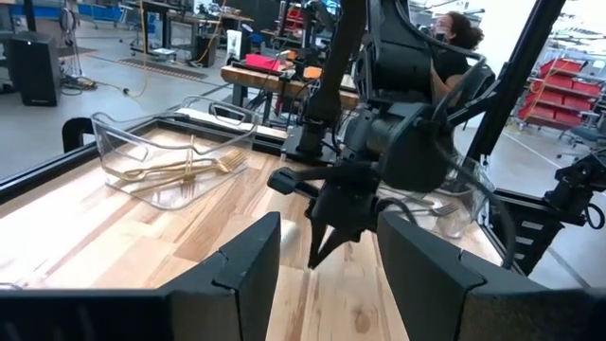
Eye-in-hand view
Input: How much further from the lens than the point at [388, 278] is the point at [301, 263]?
A) 31.2 cm
B) 86.4 cm
C) 52.0 cm
D) 18.8 cm
Output: A
Input: So which is further, the point at [558, 259] or the point at [185, 128]?
A) the point at [558, 259]
B) the point at [185, 128]
Output: A
Input: Guess how far the point at [235, 214] is from the lens.
A) 99.3 cm
B) 47.9 cm
C) 205.8 cm
Output: B
Input: Can you tell how far the point at [303, 191] is from the camera?
A) 61.4 cm
B) 23.7 cm
C) 14.8 cm
D) 38.2 cm
Output: D
Input: how far away is the point at [48, 142] from the camera in this shot
A) 231.5 cm
B) 481.0 cm
C) 2076.7 cm
D) 999.4 cm
Output: A
